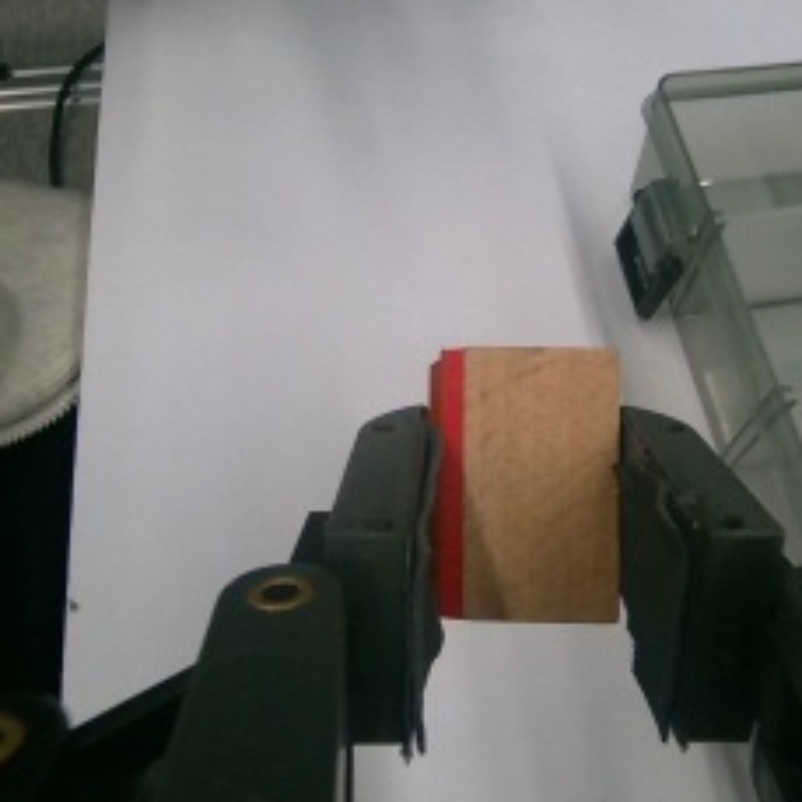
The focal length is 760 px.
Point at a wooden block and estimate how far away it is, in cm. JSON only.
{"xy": [523, 397], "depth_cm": 8.2}
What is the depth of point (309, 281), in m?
0.22
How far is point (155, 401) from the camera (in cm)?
20.4
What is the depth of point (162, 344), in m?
0.21
